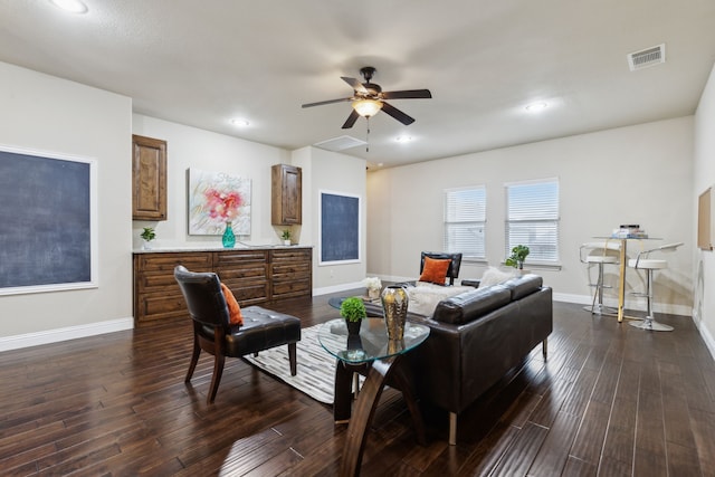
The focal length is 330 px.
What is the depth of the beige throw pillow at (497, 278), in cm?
315.8
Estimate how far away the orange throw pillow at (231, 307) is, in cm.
248.8
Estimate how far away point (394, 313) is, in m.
1.837
